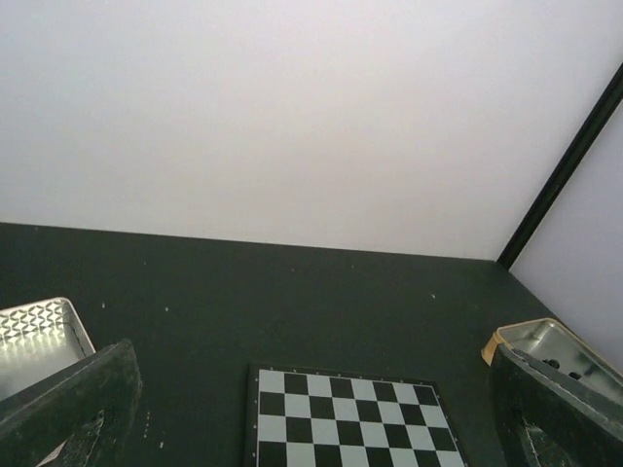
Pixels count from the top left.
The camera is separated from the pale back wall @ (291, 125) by 68.6 centimeters.
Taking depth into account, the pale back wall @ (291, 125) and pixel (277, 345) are 38.1 centimeters apart.
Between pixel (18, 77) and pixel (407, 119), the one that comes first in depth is pixel (18, 77).
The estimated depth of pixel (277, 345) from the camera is 56.2 centimeters.
